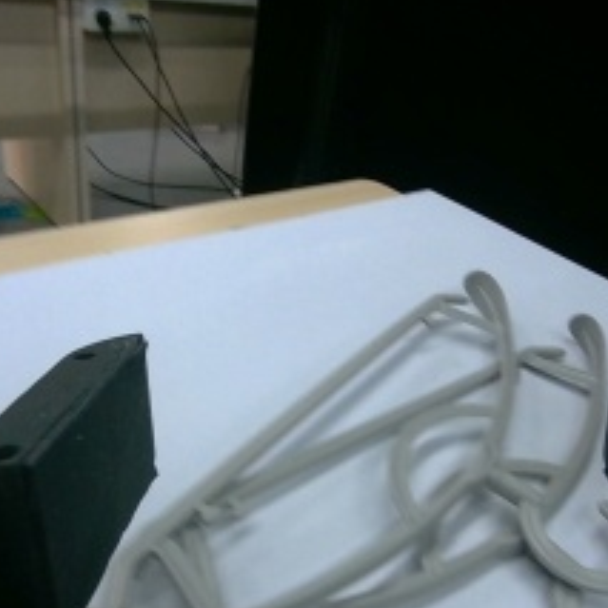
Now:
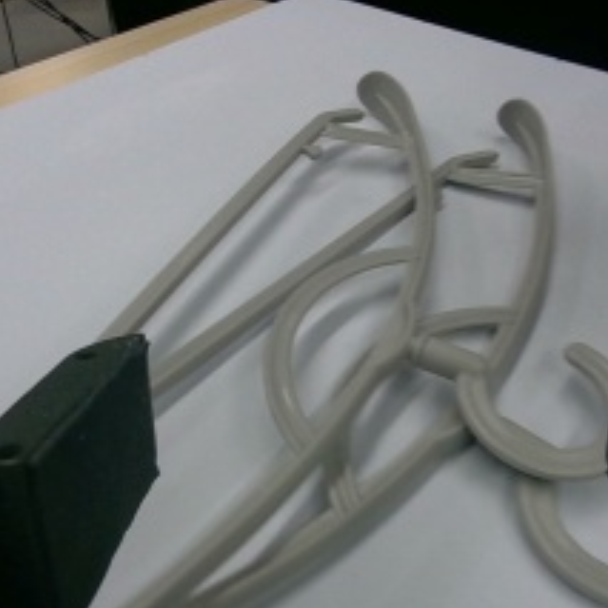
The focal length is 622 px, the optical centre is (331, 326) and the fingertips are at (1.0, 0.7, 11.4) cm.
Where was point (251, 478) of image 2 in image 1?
[368, 538]
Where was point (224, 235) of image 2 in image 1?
[357, 368]
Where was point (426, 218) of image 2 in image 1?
[508, 387]
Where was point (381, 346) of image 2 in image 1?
[468, 470]
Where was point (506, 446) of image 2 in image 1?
[550, 557]
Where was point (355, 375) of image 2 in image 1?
[449, 485]
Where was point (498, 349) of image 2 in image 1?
[549, 493]
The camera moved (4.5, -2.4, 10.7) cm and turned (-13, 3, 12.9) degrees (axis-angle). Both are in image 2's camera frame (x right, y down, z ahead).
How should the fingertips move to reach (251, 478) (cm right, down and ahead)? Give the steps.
In image 1: (368, 538)
Lens distortion: small
With the camera's turn undone = (368, 538) rotated by (13, -3, -12.9) degrees = (363, 381)
Disparity in x = 363 - 251 = 112 px
Pixels from centre = 363 - 331 = 32 px
Depth = (focal length * move right - pixels from centre * move ahead) / disparity = (622 * 4.5 - 32 * 10.7) / 112 = (2799 - 342.4) / 112 = 2456.6 / 112 = 21.9 cm
Right of the camera = (x - centre x) * depth / focal length = (251 - 331) * 21.9 / 622 = -2.8 cm
Down from the camera = (y - centre y) * depth / focal length = (478 - 326) * 21.9 / 622 = 5.4 cm
Offset = (right, down, depth) - fingertips = (-2.8, 5.4, 21.9) - (1.0, 0.7, 11.4) = (-3.8, 4.7, 10.5) cm
Would the fingertips close on that exact spot? no
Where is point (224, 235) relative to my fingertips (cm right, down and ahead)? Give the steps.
In image 1: (357, 368)
Lens distortion: small
With the camera's turn undone = (357, 368) rotated by (13, -3, -12.9) degrees = (317, 224)
Disparity in x = 317 - 224 = 93 px
Pixels from centre = 317 - 331 = -14 px
Depth = (focal length * move right - pixels from centre * move ahead) / disparity = (622 * 4.5 - (-14) * 10.7) / 93 = (2799 - (-149.8)) / 93 = 2948.8 / 93 = 31.7 cm
Right of the camera = (x - centre x) * depth / focal length = (224 - 331) * 31.7 / 622 = -5.5 cm
Down from the camera = (y - centre y) * depth / focal length = (235 - 326) * 31.7 / 622 = -4.6 cm
Offset = (right, down, depth) - fingertips = (-5.5, -4.6, 31.7) - (1.0, 0.7, 11.4) = (-6.5, -5.3, 20.3) cm
Would the fingertips close on that exact spot? no
